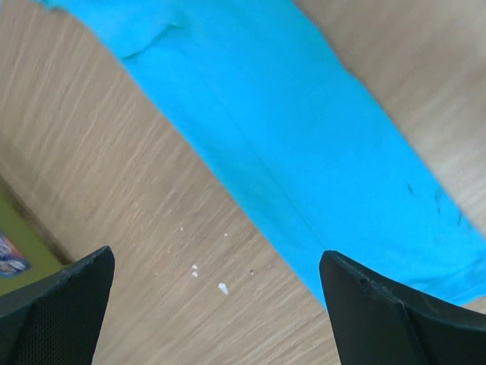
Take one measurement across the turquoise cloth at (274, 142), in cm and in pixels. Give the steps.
True size ≈ 16.8 cm
Edge pixels: (226, 187), (348, 73)
Size in the image = √((348 - 226)² + (187 - 73)²) = 167 px
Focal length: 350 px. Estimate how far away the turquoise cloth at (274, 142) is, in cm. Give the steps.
Distance = focal length · true size / size in the image = 350 · 16.8 / 167 = 35.2 cm
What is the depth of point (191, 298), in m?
0.456
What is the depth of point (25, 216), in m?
0.551
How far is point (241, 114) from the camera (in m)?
0.361
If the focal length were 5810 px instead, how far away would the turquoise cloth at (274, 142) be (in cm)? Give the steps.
Distance = focal length · true size / size in the image = 5810 · 16.8 / 167 = 584.5 cm
